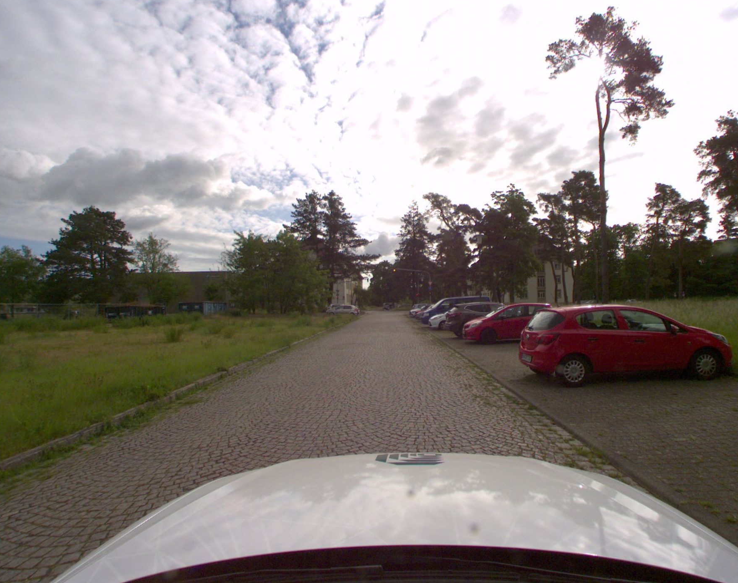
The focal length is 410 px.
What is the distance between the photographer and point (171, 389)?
25.4ft

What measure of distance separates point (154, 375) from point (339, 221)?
61371mm

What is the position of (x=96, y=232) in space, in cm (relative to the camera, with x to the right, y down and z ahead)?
(-4426, -947, 7102)

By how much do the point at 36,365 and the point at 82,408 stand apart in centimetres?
746

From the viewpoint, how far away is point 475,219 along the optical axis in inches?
2056

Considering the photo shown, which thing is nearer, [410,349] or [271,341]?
[410,349]

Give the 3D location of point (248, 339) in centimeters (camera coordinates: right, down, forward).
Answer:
(-494, 201, 1740)

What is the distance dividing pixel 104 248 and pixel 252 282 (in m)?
39.0

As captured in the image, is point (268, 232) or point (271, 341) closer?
point (271, 341)

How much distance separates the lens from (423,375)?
848 cm

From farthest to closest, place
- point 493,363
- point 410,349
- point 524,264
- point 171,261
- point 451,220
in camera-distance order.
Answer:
point 171,261
point 451,220
point 524,264
point 410,349
point 493,363

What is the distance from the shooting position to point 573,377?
707cm

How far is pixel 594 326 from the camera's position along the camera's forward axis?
7847 mm

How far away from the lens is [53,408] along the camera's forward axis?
6303 mm

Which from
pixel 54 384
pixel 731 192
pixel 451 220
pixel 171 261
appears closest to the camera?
pixel 54 384

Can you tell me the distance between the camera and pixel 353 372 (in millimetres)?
8987

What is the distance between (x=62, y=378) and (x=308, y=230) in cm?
5947

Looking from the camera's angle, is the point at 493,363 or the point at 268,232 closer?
the point at 493,363

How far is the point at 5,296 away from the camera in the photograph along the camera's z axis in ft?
244

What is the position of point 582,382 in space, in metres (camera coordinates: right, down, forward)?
(4.04, 1.68, 7.26)

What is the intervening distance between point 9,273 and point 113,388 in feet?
288

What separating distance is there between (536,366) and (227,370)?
7049 mm

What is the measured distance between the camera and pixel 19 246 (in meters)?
75.4
